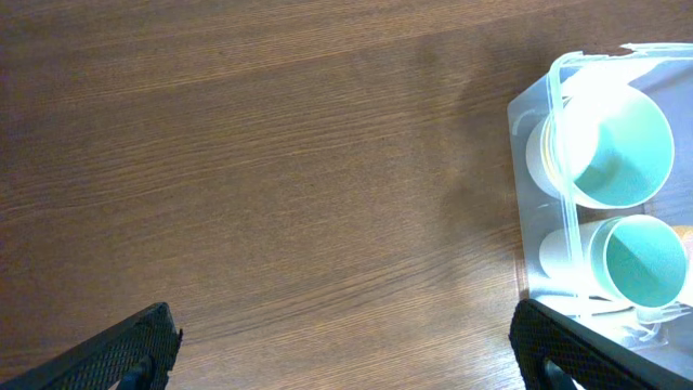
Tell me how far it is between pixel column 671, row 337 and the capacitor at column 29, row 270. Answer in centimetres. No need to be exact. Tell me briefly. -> No capacitor in view, so I can't say.
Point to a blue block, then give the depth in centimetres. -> I can't answer that: there isn't a blue block in the photo.
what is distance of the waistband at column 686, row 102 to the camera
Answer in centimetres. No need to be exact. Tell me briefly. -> I can't find the waistband in this picture.
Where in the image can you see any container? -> column 528, row 163
